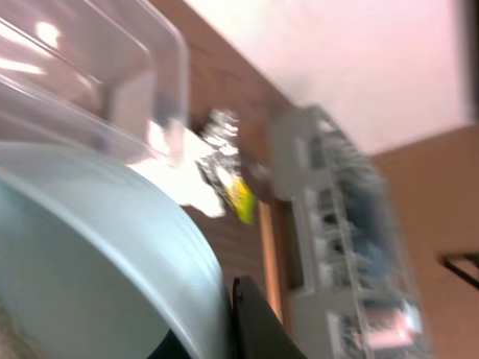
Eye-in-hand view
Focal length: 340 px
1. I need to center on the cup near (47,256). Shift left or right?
left
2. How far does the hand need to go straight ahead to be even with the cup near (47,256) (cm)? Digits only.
1.9
